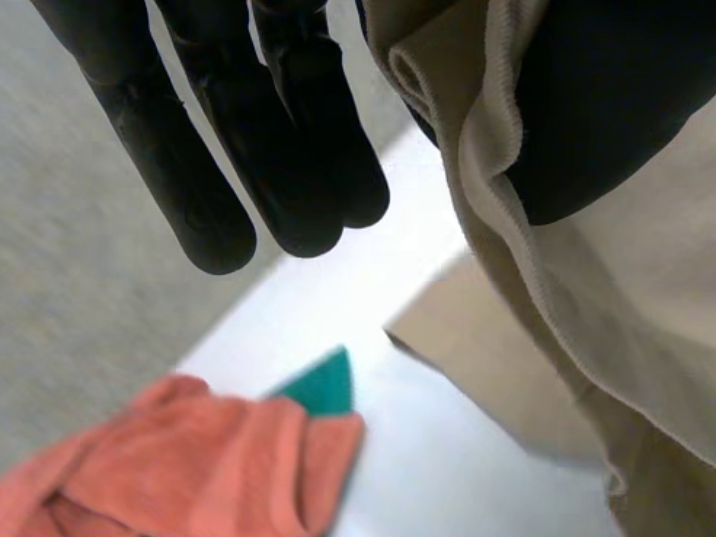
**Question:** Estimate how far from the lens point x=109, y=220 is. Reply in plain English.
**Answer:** The camera is separated from point x=109, y=220 by 658 millimeters.

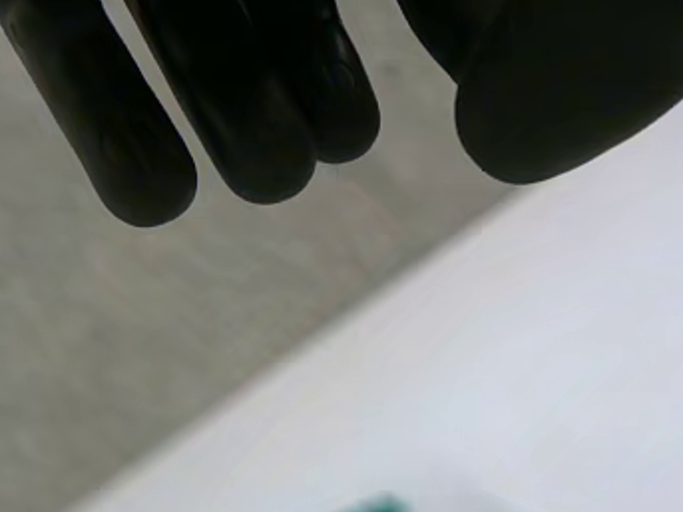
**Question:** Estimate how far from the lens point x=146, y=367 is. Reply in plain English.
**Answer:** The camera is separated from point x=146, y=367 by 606 millimeters.

